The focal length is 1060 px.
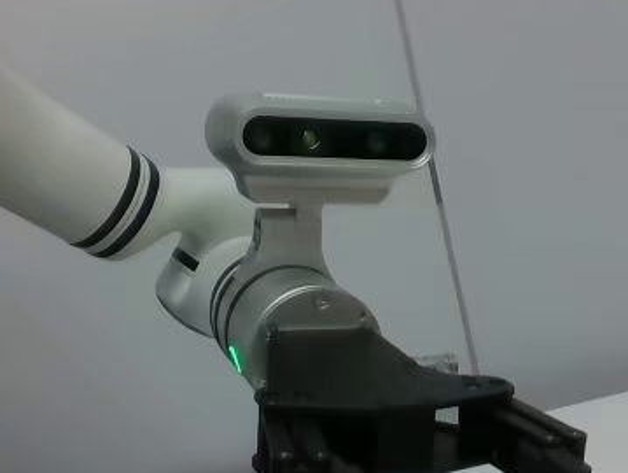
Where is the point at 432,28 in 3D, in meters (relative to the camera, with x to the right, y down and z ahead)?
(0.096, -0.167, 0.854)

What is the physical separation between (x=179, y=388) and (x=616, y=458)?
0.355 meters

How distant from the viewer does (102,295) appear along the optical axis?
2.851 ft

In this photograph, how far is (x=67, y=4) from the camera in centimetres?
83.9

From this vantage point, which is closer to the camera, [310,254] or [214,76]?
[310,254]

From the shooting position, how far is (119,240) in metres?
0.594

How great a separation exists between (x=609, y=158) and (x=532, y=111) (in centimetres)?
7.7

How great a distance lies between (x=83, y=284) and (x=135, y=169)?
11.82 inches

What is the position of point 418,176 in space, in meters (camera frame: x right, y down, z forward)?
(0.087, -0.050, 0.877)

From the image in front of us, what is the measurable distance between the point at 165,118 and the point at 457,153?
0.782ft

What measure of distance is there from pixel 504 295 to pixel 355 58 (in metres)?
0.234

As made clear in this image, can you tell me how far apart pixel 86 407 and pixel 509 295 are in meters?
0.364

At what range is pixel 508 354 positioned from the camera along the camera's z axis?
2.944 ft

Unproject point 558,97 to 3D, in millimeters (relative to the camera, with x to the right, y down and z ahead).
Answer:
(201, -114, 867)

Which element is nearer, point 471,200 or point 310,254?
point 310,254

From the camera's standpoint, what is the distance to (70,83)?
2.782ft

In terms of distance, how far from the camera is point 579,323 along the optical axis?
89.6 cm

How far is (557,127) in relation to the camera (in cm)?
87.0

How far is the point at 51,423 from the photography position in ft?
2.886

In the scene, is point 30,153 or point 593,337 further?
point 593,337

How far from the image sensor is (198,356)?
0.879 m
